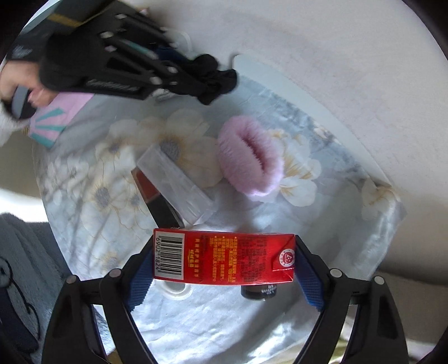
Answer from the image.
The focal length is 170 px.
Which of the fluffy pink sock roll or the small black cylinder at (259, 291) has the larger y coordinate if y increases upward in the image? -> the fluffy pink sock roll
Suppose you tipped the photo onto its side so its top edge faced right. Which of the small black cylinder at (259, 291) or the fluffy pink sock roll would sit nearer the left edge? -> the small black cylinder
